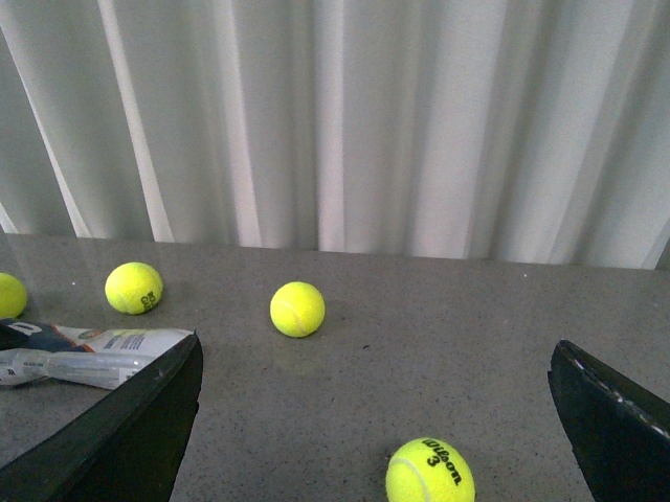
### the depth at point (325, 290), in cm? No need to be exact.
~62 cm

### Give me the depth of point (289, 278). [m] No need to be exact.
~0.64 m

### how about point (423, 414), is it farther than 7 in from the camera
yes

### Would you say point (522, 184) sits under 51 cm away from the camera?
no

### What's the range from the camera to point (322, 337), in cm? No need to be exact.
~52 cm

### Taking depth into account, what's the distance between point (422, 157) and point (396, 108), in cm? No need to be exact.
~8 cm

